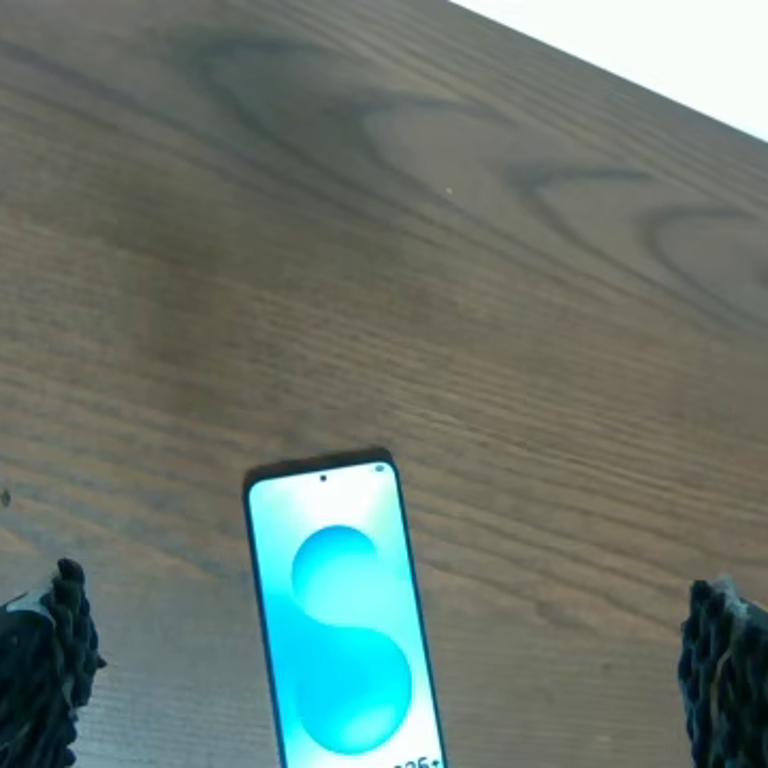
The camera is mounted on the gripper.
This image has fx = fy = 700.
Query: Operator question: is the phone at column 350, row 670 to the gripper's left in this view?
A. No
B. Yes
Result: B
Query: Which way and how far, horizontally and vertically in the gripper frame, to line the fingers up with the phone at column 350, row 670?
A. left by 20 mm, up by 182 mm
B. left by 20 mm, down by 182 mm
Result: B
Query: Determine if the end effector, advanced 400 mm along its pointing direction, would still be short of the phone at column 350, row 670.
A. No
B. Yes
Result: A
